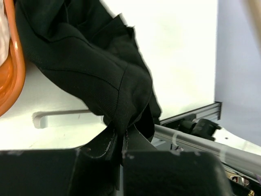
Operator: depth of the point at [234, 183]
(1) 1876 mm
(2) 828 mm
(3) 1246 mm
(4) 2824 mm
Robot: 2
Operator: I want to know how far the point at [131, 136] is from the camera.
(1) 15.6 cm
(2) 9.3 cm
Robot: 2
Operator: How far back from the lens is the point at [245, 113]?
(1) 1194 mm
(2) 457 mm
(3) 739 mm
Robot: 3
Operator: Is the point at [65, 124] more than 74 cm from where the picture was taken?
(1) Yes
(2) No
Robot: 2
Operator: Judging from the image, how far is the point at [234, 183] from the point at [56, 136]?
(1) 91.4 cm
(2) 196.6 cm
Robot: 1
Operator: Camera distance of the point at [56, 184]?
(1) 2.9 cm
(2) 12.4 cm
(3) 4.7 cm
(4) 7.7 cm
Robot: 1
